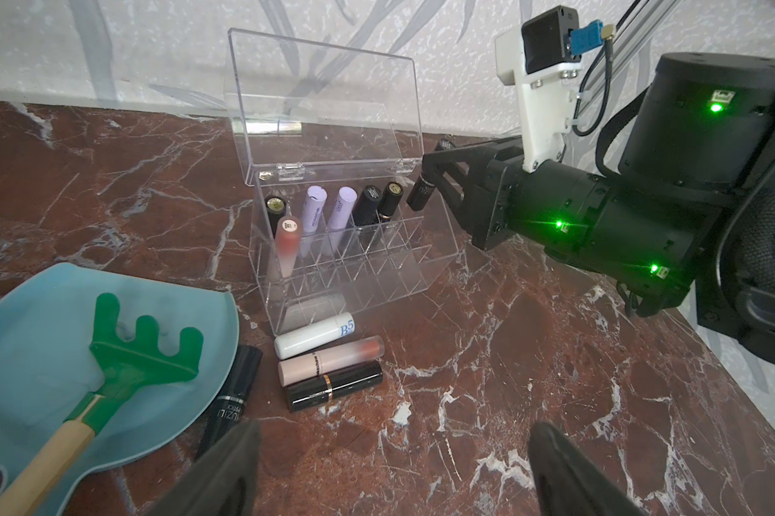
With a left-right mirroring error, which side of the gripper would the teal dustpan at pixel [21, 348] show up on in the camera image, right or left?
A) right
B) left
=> A
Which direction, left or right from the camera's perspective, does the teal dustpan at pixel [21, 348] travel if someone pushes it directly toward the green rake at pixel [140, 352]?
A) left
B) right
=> B
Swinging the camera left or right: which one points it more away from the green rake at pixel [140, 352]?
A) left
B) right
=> B
